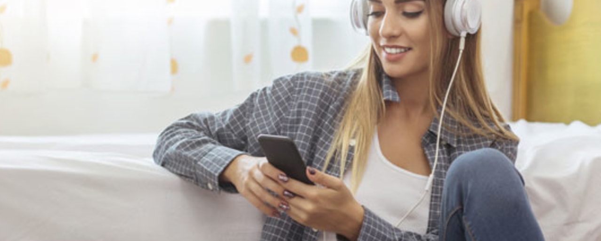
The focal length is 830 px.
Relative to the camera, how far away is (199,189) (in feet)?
3.76

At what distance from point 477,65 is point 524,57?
1.22m

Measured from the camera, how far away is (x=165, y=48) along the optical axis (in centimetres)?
212

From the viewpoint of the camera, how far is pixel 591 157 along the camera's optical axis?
51.5 inches

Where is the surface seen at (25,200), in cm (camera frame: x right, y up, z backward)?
(-36, -11, -107)

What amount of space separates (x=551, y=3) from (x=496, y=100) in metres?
0.31

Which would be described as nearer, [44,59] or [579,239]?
[579,239]

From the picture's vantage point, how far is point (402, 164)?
1.17 metres

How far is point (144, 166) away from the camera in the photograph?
1161 mm

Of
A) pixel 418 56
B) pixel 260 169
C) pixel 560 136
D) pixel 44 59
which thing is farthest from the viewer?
pixel 44 59

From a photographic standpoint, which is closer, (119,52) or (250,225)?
(250,225)

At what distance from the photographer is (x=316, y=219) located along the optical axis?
96cm

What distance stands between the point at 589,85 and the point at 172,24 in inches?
42.3

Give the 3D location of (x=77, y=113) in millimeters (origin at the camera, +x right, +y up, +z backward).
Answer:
(-592, 18, -2174)

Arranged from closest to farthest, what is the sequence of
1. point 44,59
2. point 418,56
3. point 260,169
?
point 260,169
point 418,56
point 44,59

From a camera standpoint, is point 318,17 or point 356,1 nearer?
point 356,1

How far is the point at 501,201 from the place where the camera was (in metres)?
0.92

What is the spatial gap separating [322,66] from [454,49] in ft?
3.60

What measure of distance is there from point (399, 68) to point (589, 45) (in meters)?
1.14

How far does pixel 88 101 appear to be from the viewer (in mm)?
2176

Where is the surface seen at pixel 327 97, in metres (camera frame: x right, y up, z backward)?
(0.04, 0.03, -1.21)

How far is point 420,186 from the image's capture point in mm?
1136

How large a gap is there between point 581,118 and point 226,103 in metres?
0.93
